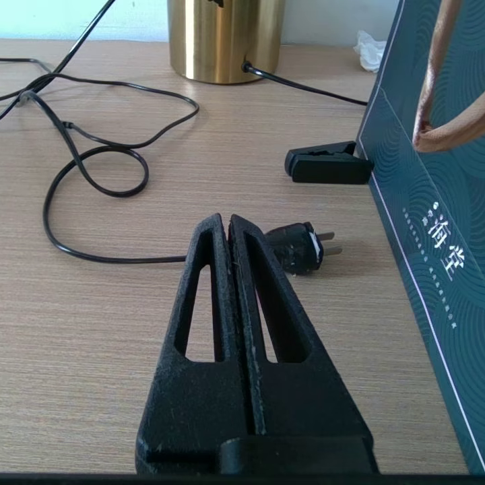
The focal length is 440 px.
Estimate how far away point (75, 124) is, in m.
0.40
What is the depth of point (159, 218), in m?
0.32
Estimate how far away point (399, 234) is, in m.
0.28
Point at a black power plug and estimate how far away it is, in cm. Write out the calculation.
Location: (294, 240)
Opposite edges: (293, 223), (317, 269)
Size in pixels = √((317 - 293)² + (269 - 223)²) = 52 px
True size ≈ 3.2 cm
Distance from the camera = focal length × true size / size in pixels = 440 × 3.2 / 52 = 27.1 cm
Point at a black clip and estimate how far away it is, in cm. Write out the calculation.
Location: (324, 164)
Opposite edges: (285, 163), (372, 163)
Size in pixels = 372 - 285 = 87 px
True size ≈ 6.7 cm
Distance from the camera = focal length × true size / size in pixels = 440 × 6.7 / 87 = 33.9 cm
